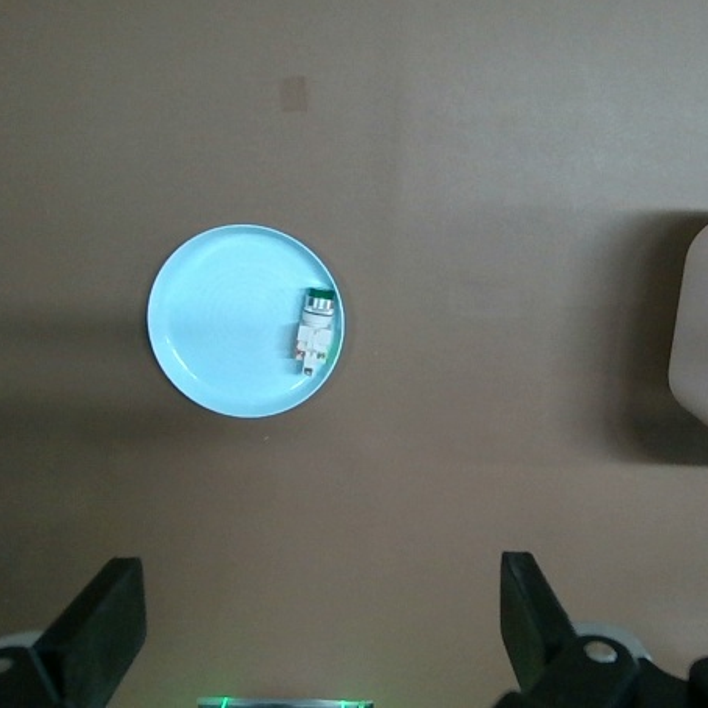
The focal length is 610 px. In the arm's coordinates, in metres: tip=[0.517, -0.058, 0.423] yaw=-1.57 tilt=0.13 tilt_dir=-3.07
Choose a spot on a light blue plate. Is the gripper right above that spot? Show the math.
Light blue plate: pixel (225, 303)
Going straight down, the gripper lands at: (348, 309)
Gap right in the picture ≈ -0.118 m
Gap up in the picture ≈ 0.010 m
Picture right, in the arm's axes = (cos(yaw), sin(yaw)) = (cos(-1.57), sin(-1.57)) = (0.001, -1.000)
Picture up, in the arm's axes = (-sin(yaw), cos(yaw)) = (1.000, 0.001)
Move = gap right × picture right + gap up × picture up = -0.118 × (0.001, -1.000) + 0.010 × (1.000, 0.001) = (0.010, 0.118) m
New position = tip + move = (0.517, -0.058) + (0.010, 0.118) = (0.527, 0.060) m
Distance to move = √(0.010² + 0.118²) = 0.118 m
Lined up (within 0.02 m)? 0.118 ≥ 0.02, so no
